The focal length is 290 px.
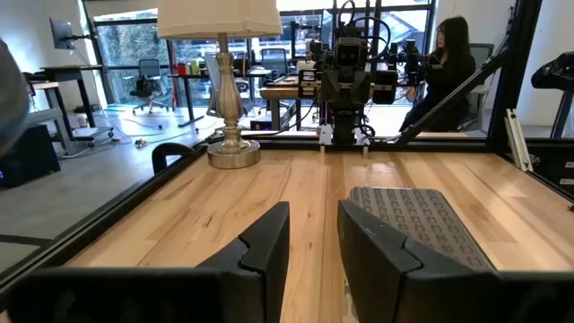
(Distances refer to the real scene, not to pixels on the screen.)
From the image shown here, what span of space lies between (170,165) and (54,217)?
6.468ft

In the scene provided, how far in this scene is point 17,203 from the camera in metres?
2.22

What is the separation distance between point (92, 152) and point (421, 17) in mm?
4496

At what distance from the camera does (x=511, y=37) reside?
1.999 feet

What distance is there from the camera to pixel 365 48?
1.784ft

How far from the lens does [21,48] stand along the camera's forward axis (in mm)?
3068

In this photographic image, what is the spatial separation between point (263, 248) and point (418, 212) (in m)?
0.32

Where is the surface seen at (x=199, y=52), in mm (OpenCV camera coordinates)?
(-1411, -1758, 4550)

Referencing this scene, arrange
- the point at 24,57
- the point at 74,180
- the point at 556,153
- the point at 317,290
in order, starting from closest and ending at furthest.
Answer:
the point at 317,290
the point at 556,153
the point at 74,180
the point at 24,57

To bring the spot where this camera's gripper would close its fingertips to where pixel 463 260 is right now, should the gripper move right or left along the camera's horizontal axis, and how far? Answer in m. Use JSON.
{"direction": "right", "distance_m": 0.147}

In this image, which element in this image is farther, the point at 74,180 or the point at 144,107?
the point at 144,107

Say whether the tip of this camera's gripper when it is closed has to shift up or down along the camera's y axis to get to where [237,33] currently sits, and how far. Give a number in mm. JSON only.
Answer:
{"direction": "up", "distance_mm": 260}

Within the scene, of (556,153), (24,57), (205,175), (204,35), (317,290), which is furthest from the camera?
(24,57)

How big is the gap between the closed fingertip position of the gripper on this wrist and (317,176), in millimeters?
491

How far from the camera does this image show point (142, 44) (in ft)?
15.10

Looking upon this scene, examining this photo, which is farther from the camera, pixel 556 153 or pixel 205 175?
pixel 556 153

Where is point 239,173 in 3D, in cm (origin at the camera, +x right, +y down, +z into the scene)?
(-10.6, 2.0, 62.6)

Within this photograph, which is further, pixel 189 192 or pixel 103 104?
pixel 103 104

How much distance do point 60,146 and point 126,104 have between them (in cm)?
181.2

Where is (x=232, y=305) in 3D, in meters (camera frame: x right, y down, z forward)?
(-0.007, 0.018, 0.037)

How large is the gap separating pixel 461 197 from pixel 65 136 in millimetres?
3843

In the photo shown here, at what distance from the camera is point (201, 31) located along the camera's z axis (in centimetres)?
51.8

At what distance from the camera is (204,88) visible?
14.722ft

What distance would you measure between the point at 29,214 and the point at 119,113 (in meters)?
3.02

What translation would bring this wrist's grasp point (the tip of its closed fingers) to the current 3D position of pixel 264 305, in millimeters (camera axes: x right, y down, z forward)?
(-15, 9, -52)

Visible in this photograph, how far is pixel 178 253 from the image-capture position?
0.38 metres

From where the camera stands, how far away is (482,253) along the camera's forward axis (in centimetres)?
27.0
